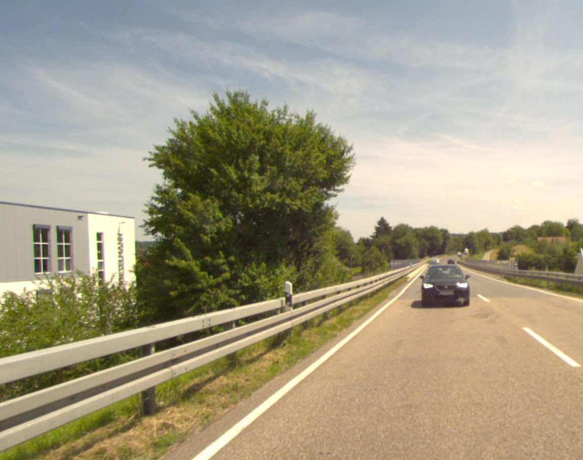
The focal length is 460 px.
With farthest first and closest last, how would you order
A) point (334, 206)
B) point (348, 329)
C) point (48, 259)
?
point (48, 259)
point (334, 206)
point (348, 329)

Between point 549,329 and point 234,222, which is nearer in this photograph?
point 549,329

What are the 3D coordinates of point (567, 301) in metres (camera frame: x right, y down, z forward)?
(10.82, 2.78, 16.11)

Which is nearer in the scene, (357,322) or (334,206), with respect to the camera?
(357,322)

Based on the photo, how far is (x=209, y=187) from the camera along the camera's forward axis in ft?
66.2

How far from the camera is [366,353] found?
28.4 feet

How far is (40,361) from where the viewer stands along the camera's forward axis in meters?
16.8

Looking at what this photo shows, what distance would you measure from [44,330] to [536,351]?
15144 mm

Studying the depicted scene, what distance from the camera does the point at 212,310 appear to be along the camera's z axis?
2010cm

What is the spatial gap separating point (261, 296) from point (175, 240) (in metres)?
3.75

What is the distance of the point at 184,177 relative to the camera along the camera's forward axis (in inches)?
848

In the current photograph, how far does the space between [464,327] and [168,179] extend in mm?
14512

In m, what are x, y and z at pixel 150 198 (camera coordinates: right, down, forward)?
(-5.88, -1.32, 24.34)

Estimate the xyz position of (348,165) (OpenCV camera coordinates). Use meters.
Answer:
(2.97, -3.19, 23.53)

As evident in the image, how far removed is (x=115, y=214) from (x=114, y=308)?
5559cm

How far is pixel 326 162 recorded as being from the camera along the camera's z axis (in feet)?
75.3

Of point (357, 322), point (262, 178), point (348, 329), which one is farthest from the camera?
point (262, 178)

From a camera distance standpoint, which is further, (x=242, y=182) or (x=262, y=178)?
(x=262, y=178)

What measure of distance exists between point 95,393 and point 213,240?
49.0 ft

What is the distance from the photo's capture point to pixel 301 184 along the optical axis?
20640 millimetres

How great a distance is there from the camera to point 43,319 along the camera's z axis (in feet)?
55.4

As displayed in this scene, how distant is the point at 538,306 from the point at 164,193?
47.5ft

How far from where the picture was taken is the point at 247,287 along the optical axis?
62.2ft
